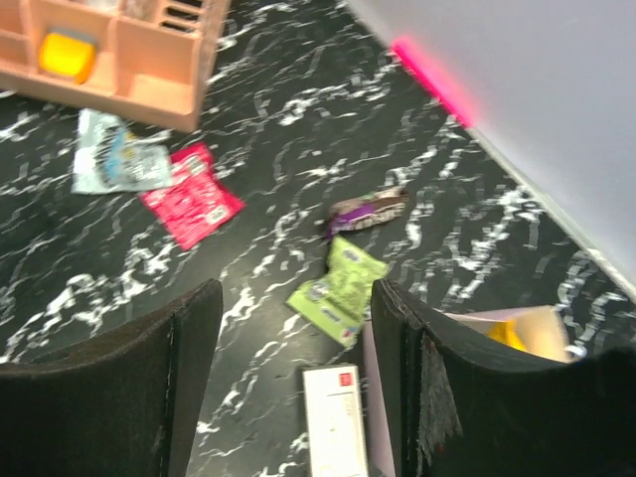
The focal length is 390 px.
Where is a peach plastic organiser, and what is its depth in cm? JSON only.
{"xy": [149, 77], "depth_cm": 46.8}
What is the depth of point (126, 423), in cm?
7.2
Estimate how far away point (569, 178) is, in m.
0.515
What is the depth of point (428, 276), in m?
0.484
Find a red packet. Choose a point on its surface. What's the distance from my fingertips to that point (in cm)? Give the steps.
Where the fingertips would meet: at (297, 286), depth ~ 14.9 cm
Red packet: at (197, 204), depth ~ 43.8 cm
Forward = object depth - fingertip depth = 43.8 - 14.9 = 28.9 cm
Right of the fingertips ~ -12.8 cm
Down from the fingertips ~ -5.9 cm
Straight-line distance = sqrt(forward**2 + right**2 + down**2) = sqrt(28.9**2 + (-12.8)**2 + (-5.9)**2) = 32.2 cm
